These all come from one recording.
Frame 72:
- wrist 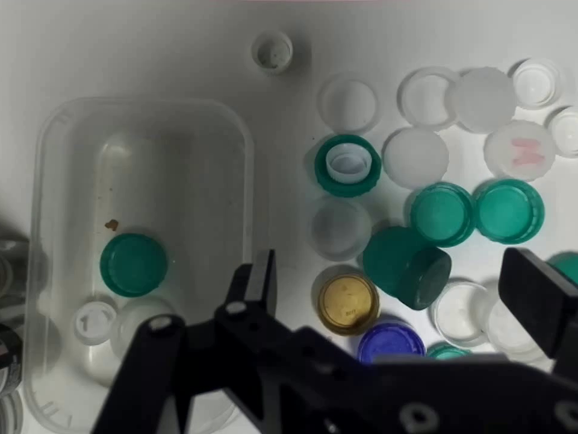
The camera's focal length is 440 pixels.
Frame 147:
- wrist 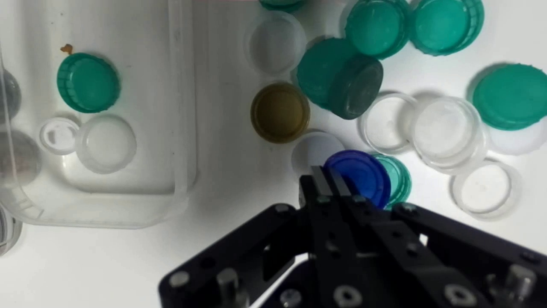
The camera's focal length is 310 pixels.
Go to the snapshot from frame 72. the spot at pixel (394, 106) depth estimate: 10.9 inches.
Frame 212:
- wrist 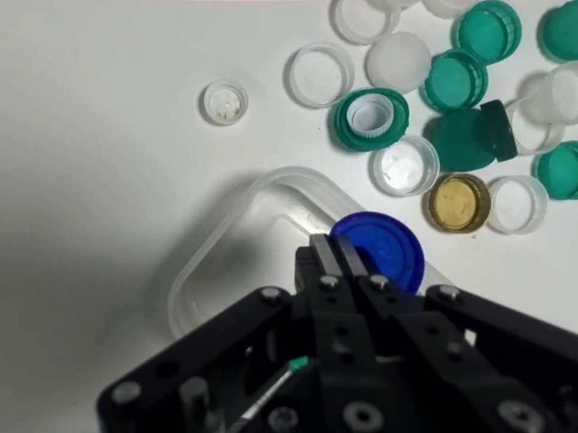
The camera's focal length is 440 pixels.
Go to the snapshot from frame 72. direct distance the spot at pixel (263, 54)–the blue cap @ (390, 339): 7.8 inches.
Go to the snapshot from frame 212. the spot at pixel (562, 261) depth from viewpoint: 12.5 inches.
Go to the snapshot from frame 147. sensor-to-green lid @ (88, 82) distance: 8.5 inches.
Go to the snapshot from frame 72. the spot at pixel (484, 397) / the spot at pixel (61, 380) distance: 10.9 inches.
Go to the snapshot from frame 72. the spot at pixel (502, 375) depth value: 3.7 inches.
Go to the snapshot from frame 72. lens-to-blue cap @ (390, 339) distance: 10.4 inches.
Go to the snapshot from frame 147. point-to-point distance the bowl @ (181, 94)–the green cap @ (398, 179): 6.3 inches.
